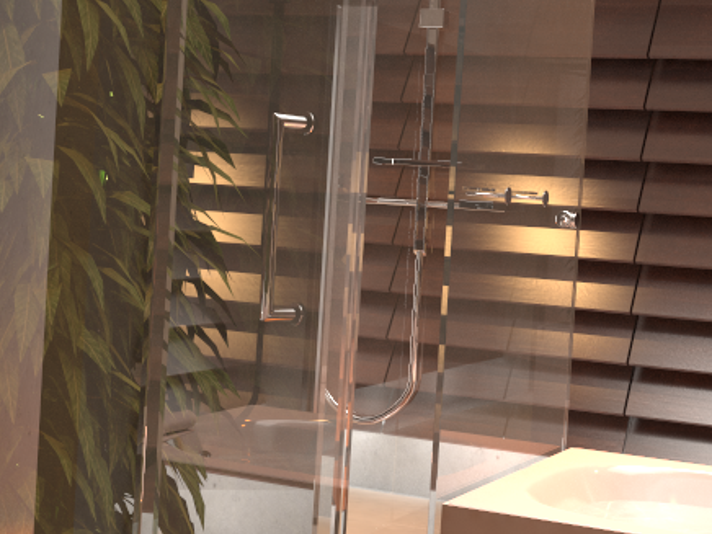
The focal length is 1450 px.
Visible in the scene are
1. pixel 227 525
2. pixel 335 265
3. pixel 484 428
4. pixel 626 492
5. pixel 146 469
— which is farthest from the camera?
pixel 626 492

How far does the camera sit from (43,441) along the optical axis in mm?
1217

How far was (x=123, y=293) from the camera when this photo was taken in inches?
46.4

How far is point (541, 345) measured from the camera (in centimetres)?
364

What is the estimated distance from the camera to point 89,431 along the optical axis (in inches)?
47.1

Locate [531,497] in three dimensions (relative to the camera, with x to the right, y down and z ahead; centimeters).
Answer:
(40, 52, 329)

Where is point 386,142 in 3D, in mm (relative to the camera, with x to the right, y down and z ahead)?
(86, -351, 4089)

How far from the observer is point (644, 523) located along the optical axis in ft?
11.1

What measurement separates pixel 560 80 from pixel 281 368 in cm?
242

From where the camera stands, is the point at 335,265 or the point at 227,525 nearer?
the point at 227,525

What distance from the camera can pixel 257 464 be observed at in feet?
4.30

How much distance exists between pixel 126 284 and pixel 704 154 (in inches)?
170

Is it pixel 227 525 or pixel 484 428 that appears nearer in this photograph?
pixel 227 525

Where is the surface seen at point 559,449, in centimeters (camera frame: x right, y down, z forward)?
(54, 48, 384)

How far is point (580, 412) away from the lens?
18.1 feet

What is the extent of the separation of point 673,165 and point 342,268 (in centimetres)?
412

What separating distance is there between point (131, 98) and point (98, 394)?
243 millimetres

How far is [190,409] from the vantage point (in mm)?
1202

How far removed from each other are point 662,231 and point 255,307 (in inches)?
167

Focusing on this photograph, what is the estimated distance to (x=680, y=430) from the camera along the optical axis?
535 cm

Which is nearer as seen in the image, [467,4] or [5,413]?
[5,413]

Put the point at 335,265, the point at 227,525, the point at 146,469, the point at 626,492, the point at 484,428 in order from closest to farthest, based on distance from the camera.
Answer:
the point at 146,469
the point at 227,525
the point at 335,265
the point at 484,428
the point at 626,492

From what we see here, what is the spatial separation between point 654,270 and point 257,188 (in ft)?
14.1
